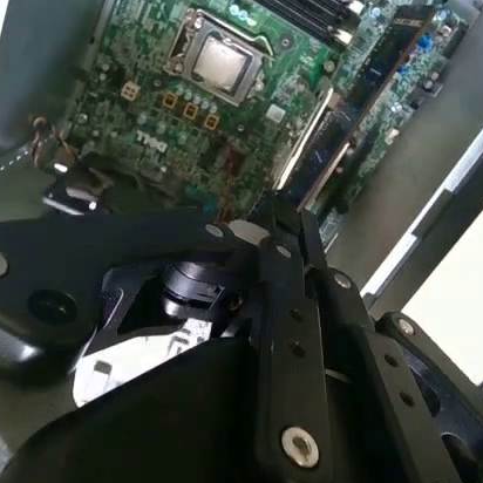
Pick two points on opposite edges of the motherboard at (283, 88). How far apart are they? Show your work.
Real span ≈ 24.5 cm
Opposite edges: (108, 20), (398, 133)
Span in the image = √((398 − 108)² + (133 − 20)²) = 311 px
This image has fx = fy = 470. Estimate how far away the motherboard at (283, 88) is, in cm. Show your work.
Depth = focal length × real span ÷ span in the image = 470 × 24.5 ÷ 311 = 37.0 cm
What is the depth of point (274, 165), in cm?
35.2
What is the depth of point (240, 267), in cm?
11.5
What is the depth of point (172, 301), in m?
0.106
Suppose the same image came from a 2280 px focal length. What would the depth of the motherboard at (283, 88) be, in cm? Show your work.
Depth = focal length × real span ÷ span in the image = 2280 × 24.5 ÷ 311 = 179.6 cm
